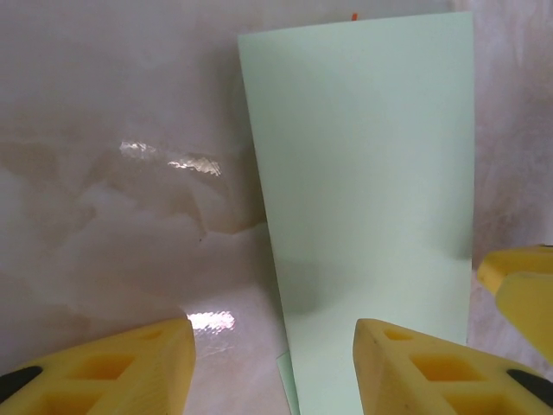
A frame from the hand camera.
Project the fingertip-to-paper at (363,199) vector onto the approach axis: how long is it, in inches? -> Roughly 1.2 inches ahead of the tips.
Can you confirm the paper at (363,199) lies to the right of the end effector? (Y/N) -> Y
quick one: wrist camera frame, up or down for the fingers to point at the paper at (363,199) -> Direction: up.
